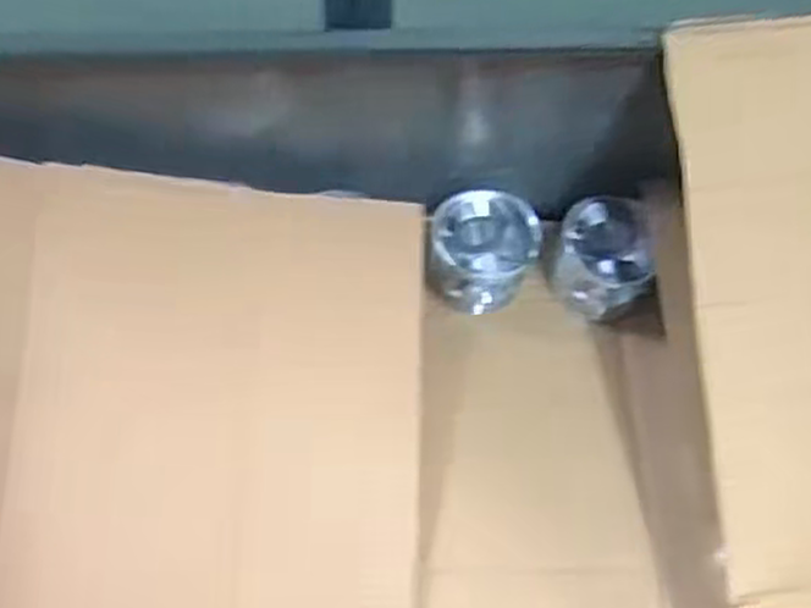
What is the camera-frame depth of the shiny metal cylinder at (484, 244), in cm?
80.8
